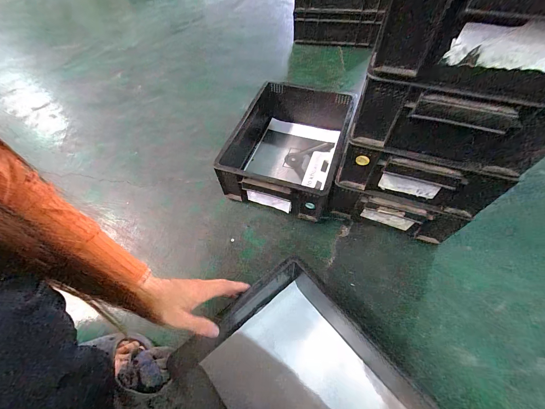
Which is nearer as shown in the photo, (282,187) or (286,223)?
(282,187)

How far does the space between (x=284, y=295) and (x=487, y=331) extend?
366mm

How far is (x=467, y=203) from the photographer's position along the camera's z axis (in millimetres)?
446

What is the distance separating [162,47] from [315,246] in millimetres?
1147

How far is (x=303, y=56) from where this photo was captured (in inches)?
44.20

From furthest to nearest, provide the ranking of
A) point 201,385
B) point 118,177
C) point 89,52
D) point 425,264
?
1. point 89,52
2. point 118,177
3. point 425,264
4. point 201,385

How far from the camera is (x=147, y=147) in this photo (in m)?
0.79

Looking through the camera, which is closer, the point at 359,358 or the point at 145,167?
the point at 359,358

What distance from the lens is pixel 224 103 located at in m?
0.92

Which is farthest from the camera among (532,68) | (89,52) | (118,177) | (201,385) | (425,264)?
(89,52)

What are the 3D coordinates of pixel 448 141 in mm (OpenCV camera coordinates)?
(244, -88, 365)

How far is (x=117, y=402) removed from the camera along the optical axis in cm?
37.1

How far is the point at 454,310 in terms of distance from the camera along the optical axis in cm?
48.8

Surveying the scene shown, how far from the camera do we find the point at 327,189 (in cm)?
49.0

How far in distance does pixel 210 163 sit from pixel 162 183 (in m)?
0.14

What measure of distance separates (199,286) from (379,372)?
0.32 meters

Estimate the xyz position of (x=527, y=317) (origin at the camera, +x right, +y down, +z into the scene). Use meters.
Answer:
(0.469, 0.209, 0.483)

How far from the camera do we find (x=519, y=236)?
0.58 m

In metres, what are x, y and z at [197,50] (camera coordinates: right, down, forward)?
(-0.306, -0.631, 1.068)

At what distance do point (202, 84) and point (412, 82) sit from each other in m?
0.84

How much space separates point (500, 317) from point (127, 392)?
0.64 metres

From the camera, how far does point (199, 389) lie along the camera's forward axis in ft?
1.36

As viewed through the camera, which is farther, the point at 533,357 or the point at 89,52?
the point at 89,52
